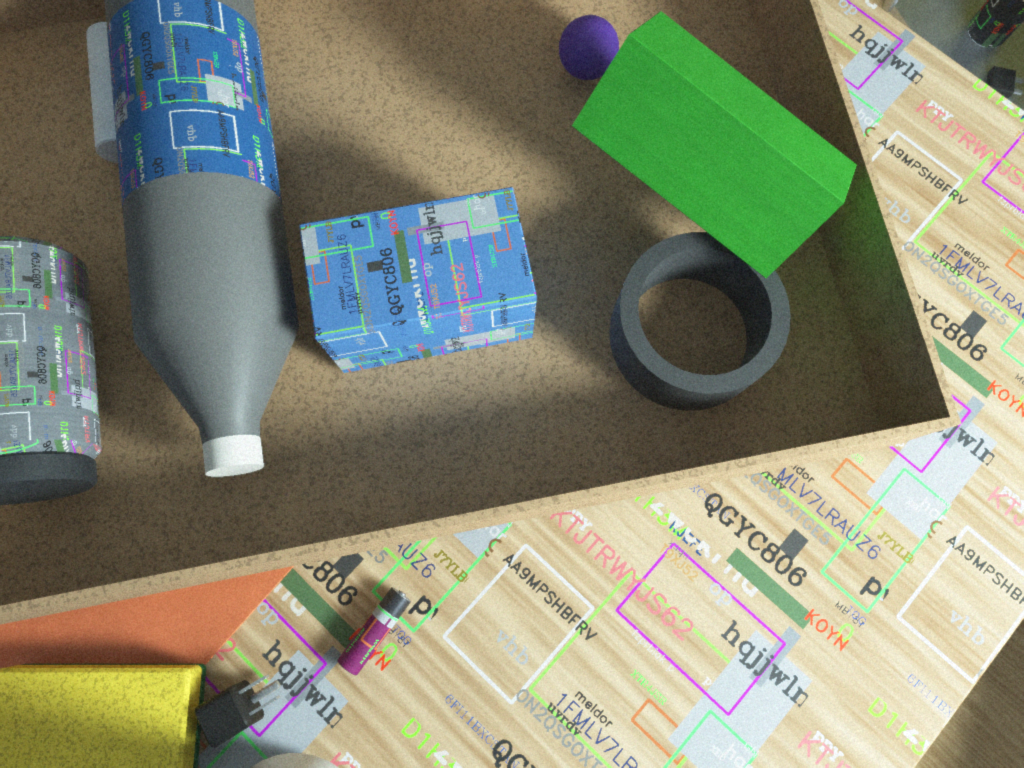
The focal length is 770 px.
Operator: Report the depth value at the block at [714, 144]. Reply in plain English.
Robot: Looking through the camera, the block at [714, 144] is about 40.2 centimetres away.
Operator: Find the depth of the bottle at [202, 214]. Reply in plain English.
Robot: The z-distance from the camera to the bottle at [202, 214] is 40.8 centimetres.
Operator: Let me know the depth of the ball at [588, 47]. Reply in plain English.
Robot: The distance from the camera to the ball at [588, 47] is 49.1 centimetres.
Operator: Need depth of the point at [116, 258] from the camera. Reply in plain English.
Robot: The point at [116, 258] is at a depth of 49.4 centimetres.
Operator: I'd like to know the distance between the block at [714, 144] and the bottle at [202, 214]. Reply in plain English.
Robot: Measured point to point, the block at [714, 144] and the bottle at [202, 214] are 27.3 centimetres apart.
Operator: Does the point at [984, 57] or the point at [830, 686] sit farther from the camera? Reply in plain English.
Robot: Of the point at [984, 57] and the point at [830, 686], the more remote from the camera is the point at [984, 57].
